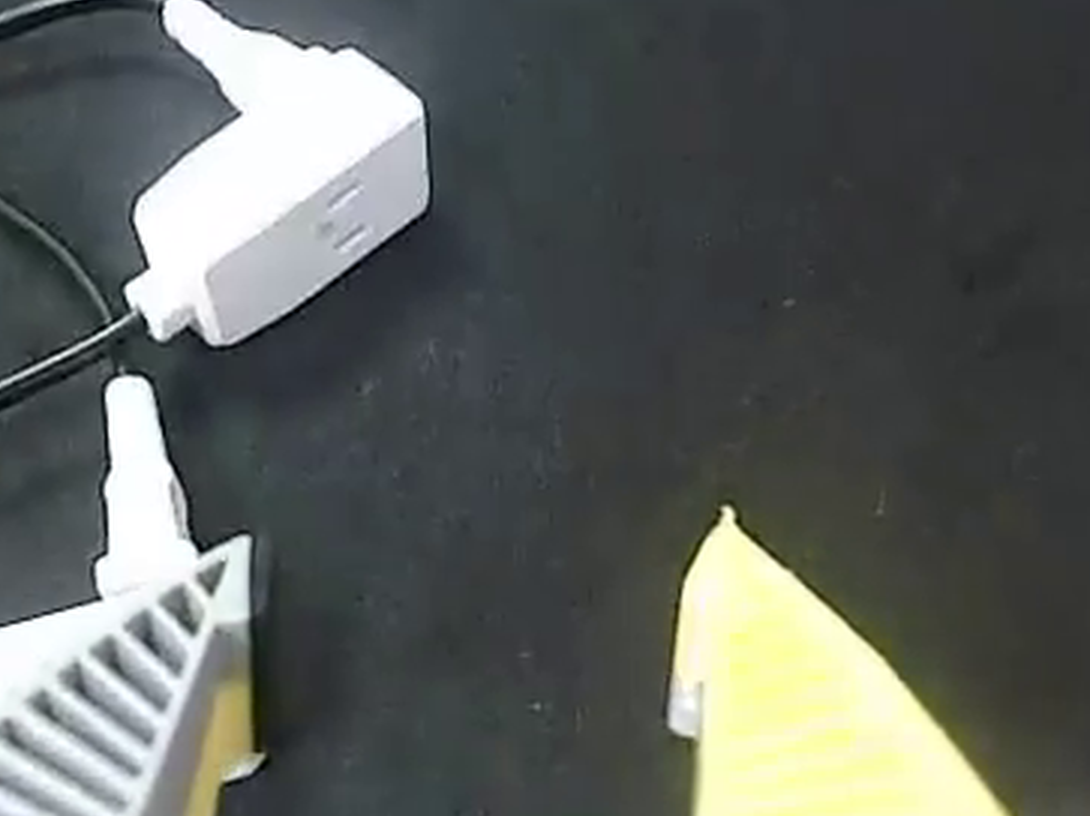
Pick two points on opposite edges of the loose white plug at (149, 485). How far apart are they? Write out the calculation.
Actual size ≈ 1.3 cm
Edge pixels: (102, 483), (183, 488)
Apparent size = √((183 - 102)² + (488 - 483)²) = 81 px
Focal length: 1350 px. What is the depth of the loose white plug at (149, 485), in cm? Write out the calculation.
Depth = focal length × actual size / apparent size = 1350 × 1.3 / 81 = 21.7 cm
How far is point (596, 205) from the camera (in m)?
0.249
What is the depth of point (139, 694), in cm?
10.6
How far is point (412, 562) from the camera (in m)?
0.218
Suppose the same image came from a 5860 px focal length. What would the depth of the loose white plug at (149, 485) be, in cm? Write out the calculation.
Depth = focal length × actual size / apparent size = 5860 × 1.3 / 81 = 94.0 cm
